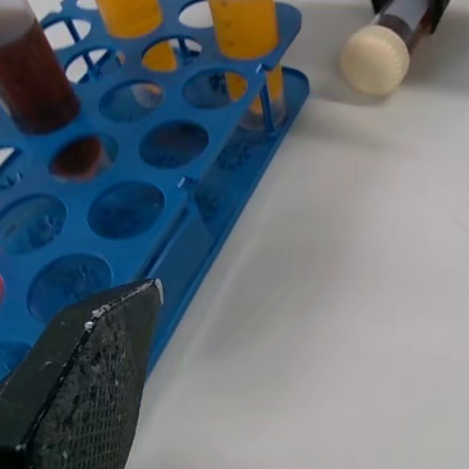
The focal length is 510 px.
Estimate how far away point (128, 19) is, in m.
0.233
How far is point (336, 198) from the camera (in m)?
0.231
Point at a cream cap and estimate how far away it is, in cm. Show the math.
Position in the image: (375, 59)
Edge pixels: (356, 88), (394, 32)
Size in the image = √((394 - 356)² + (88 - 32)²) = 68 px
Actual size ≈ 3.3 cm
Depth = focal length × actual size / size in the image = 510 × 3.3 / 68 = 24.8 cm
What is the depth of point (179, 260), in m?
0.191
